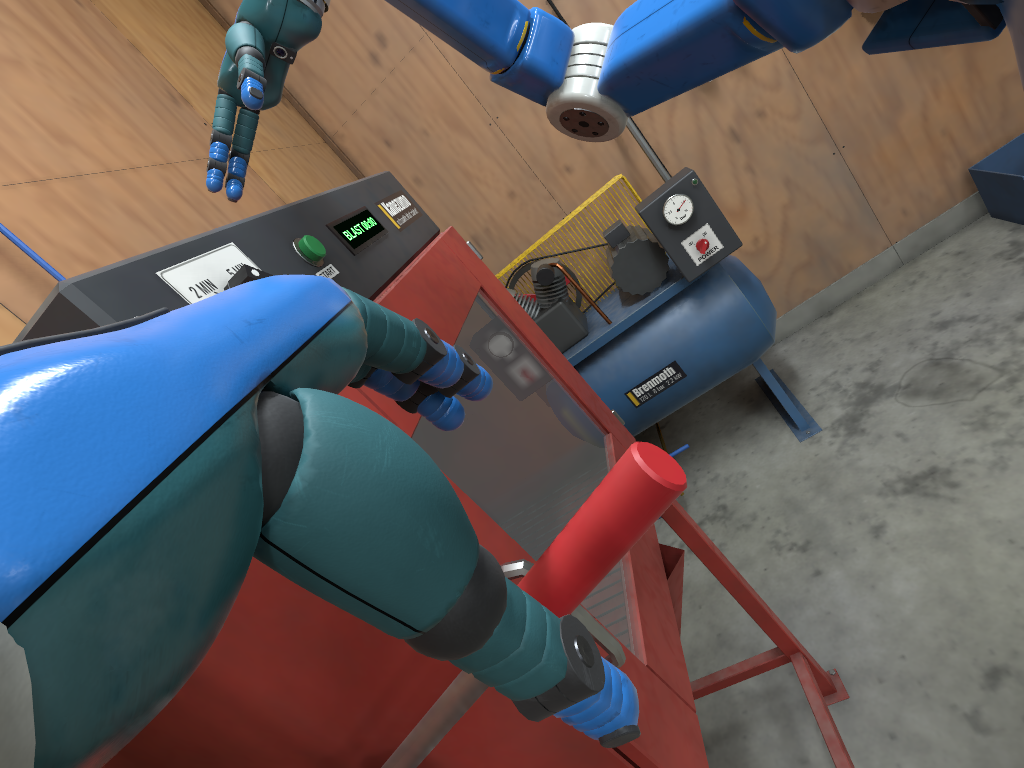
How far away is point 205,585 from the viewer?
6.3 centimetres

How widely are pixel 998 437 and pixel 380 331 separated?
70.37 inches

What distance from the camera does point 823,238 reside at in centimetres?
212.9

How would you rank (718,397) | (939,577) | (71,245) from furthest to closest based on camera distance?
(718,397) > (939,577) > (71,245)

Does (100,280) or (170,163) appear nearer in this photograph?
(100,280)

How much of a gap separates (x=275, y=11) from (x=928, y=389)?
6.255 ft

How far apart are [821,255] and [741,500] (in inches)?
42.39

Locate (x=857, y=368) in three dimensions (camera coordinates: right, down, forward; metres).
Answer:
(1.217, -0.055, 1.900)

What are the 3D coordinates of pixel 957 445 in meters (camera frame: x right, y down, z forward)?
(1.190, 0.164, 1.440)

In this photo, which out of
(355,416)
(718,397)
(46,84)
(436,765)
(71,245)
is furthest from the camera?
(718,397)

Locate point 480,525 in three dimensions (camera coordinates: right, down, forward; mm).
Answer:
(-25, 111, 423)

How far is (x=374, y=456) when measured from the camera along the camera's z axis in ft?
0.279

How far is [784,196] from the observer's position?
207.2 cm

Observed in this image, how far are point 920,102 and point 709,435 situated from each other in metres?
1.389

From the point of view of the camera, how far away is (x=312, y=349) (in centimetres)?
10.1

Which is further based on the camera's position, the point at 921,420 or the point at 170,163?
the point at 921,420

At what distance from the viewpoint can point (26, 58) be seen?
3.589ft

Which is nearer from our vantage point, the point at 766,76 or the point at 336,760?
the point at 336,760

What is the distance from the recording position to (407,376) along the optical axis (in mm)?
173

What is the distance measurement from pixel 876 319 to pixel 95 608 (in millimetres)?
2433

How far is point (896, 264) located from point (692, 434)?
1040 mm

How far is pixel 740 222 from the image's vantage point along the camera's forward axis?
212.7cm

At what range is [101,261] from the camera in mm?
955
